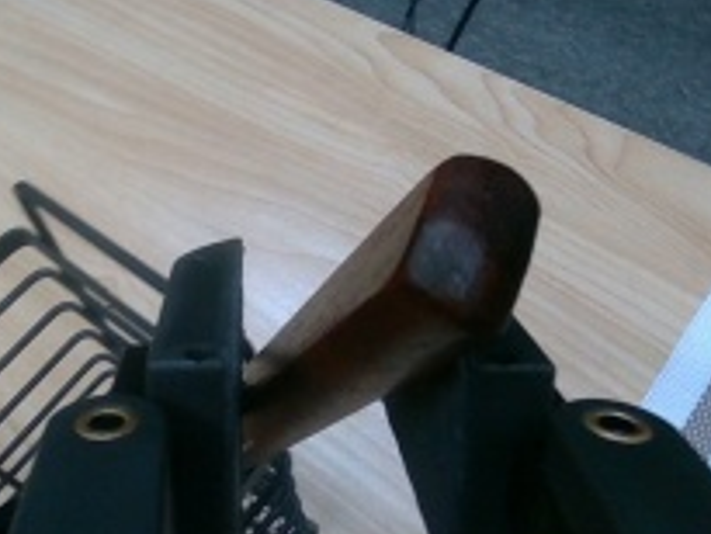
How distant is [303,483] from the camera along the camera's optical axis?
0.853 ft

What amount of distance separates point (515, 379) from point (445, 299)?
0.041ft

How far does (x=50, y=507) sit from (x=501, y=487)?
0.046 m

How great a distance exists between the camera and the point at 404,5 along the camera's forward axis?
1308 millimetres

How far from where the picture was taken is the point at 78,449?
0.065 m

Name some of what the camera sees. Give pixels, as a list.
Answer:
- wooden utensil handle (376, 317)

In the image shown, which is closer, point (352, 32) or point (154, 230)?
point (154, 230)

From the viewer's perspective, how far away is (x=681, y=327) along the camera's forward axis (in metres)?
0.291

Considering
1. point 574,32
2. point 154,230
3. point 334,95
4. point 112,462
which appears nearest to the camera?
point 112,462

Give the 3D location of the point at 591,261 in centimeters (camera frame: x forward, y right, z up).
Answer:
(30.6, 8.9, 0.2)

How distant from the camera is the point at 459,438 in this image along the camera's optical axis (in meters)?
0.079

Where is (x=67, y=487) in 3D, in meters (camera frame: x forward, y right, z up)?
(0.061, -0.024, -0.019)

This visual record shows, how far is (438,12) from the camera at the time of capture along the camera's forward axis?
1297 mm

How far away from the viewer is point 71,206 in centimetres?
32.6

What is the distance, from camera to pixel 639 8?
4.181 ft

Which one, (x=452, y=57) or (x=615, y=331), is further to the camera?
(x=452, y=57)

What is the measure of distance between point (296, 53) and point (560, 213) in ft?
0.489
